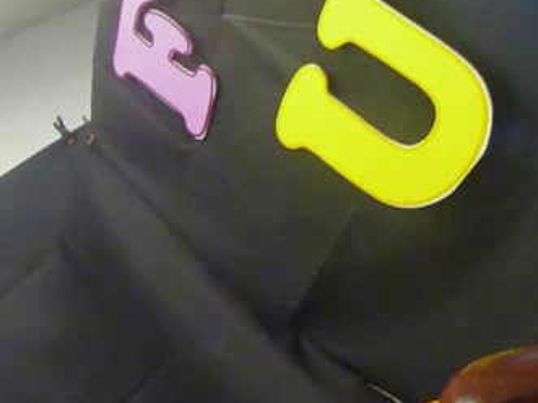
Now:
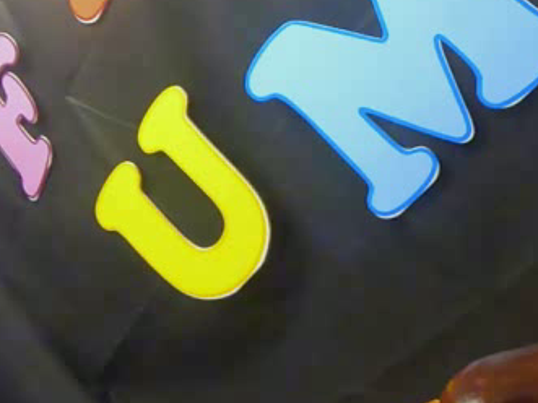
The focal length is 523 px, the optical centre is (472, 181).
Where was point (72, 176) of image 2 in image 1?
[243, 99]
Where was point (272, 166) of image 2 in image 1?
[484, 37]
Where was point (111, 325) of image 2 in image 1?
[301, 260]
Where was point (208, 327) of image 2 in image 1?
[418, 241]
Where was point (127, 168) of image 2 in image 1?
[309, 72]
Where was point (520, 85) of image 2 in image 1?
out of view
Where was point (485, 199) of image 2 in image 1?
out of view
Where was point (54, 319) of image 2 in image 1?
[233, 262]
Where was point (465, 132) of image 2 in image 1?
out of view
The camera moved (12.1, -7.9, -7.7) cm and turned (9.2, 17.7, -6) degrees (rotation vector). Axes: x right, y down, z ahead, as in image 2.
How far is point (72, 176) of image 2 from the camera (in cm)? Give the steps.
In image 1: (243, 99)
Lens distortion: too large to triangulate
Depth by eye ~ 74.5 cm
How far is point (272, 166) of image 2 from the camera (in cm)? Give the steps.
In image 1: (484, 37)
Lens distortion: too large to triangulate
Depth by eye ~ 66.6 cm
